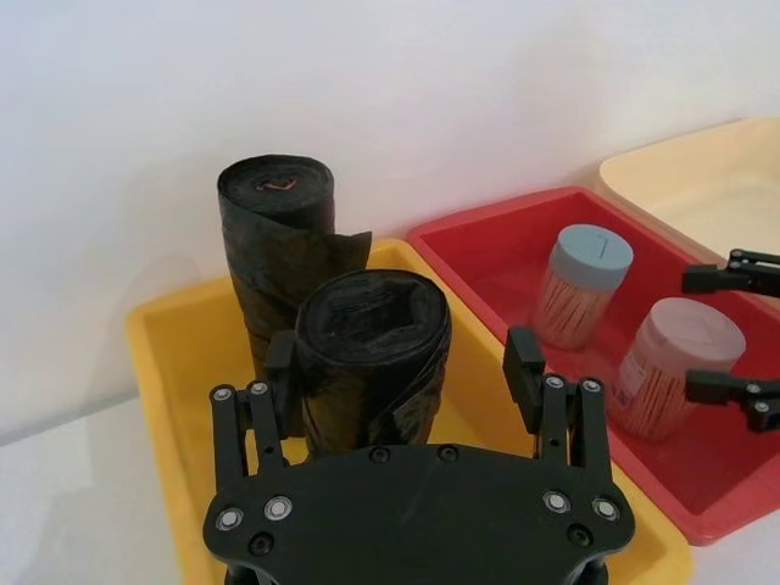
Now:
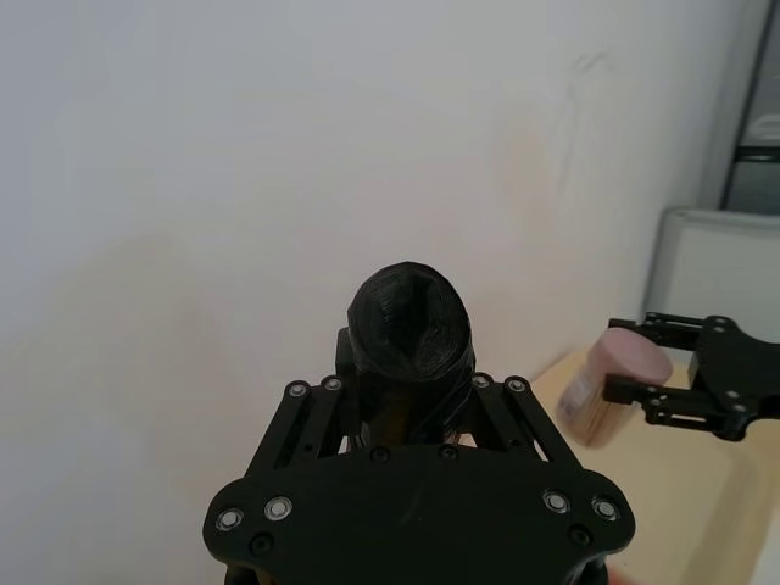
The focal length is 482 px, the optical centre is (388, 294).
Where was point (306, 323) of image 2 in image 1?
out of view
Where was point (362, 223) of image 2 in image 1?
out of view
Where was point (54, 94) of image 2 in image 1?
out of view
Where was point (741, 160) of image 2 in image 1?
out of view
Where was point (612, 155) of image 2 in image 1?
out of view
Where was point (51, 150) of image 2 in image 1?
out of view
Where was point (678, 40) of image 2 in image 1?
out of view
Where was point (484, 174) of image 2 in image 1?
out of view
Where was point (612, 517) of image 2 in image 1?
on the gripper
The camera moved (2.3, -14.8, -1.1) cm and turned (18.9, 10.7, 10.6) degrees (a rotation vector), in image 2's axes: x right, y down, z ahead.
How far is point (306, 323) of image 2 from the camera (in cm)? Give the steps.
In image 1: out of view, so can't triangulate
Depth by eye ≈ 31.2 cm
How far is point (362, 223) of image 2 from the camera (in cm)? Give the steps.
In image 1: out of view, so can't triangulate
Depth by eye ≈ 32.5 cm
